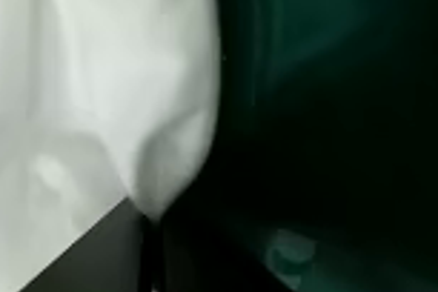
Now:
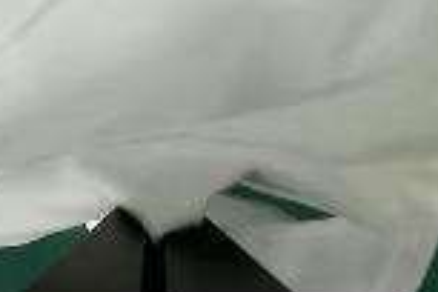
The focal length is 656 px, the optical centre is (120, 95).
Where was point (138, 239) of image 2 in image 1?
on the gripper
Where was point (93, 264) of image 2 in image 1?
on the gripper
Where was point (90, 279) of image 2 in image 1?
on the gripper
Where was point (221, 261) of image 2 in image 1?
on the gripper
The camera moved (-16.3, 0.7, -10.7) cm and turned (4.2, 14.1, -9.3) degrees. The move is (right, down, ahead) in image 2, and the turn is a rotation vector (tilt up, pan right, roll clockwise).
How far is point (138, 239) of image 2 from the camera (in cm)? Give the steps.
Same point in image 1: it moves with the camera, so can't triangulate
Estimated depth ≈ 13.3 cm
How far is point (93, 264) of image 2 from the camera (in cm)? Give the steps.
Same point in image 1: it moves with the camera, so can't triangulate
Estimated depth ≈ 11.9 cm
